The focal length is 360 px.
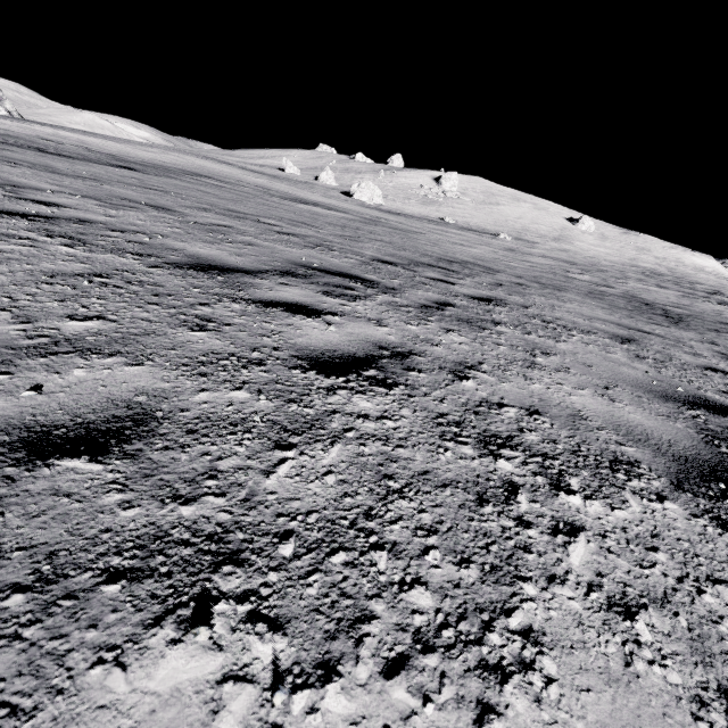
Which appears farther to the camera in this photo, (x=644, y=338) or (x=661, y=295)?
(x=661, y=295)

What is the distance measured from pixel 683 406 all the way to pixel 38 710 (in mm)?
4159

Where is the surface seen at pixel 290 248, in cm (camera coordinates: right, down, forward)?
(-117, -184, 580)

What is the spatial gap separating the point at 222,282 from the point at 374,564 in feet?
9.44

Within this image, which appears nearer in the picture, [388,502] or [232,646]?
[232,646]

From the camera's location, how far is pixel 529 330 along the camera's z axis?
4.48m

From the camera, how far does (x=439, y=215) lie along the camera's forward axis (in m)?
47.4

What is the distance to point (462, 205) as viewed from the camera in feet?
186

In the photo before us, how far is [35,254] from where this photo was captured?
280 cm

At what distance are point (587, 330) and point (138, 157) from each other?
75.3 feet

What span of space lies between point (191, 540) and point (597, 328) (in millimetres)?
6558

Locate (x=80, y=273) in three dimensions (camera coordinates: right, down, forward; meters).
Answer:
(-2.06, -0.66, 2.65)

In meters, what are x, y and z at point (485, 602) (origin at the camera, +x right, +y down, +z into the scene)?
(0.34, 0.68, 1.03)

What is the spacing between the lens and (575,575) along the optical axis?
120cm

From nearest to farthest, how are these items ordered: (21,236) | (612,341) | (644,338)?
(21,236) → (612,341) → (644,338)

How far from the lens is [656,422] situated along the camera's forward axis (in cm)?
264

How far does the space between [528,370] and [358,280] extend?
8.32ft

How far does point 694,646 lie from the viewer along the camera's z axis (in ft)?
3.48

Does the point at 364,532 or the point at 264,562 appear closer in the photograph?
the point at 264,562

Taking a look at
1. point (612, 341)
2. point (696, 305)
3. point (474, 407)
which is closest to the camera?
point (474, 407)

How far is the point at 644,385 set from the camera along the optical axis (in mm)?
3465

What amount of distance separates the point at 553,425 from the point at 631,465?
0.42 m

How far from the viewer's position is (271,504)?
3.84ft
